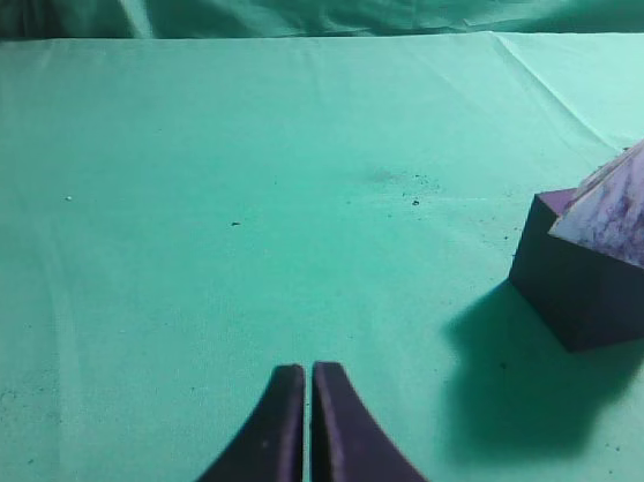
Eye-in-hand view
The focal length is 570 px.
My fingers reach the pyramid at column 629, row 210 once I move 139 millimeters right, 3 millimeters up and 138 millimeters forward.
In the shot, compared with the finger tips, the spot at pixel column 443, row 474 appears lower.
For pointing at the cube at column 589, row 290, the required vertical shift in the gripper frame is down.
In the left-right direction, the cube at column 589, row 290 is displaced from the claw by 135 millimeters right.
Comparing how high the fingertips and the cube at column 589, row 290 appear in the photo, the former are lower.
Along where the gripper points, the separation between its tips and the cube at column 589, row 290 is 150 millimeters.
